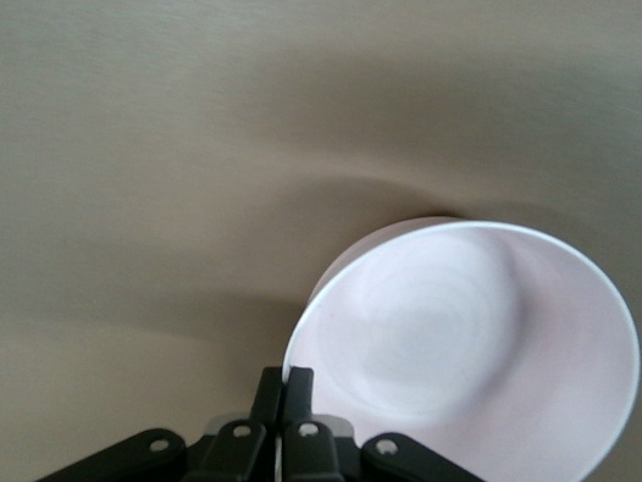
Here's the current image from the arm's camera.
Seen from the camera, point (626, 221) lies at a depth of 18 centimetres.
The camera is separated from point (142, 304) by 20 centimetres.
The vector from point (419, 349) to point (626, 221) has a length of 9 centimetres.
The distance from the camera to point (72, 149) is 18 centimetres.
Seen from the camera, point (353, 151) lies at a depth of 18 centimetres.
